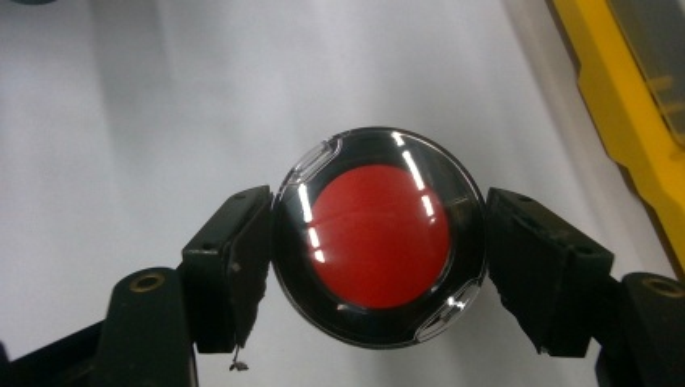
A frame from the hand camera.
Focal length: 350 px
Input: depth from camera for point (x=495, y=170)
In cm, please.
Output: 19.8
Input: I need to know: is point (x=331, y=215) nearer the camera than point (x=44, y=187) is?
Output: yep
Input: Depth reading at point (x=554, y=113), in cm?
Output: 20.5
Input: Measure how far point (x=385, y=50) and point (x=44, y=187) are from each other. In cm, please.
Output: 20.9
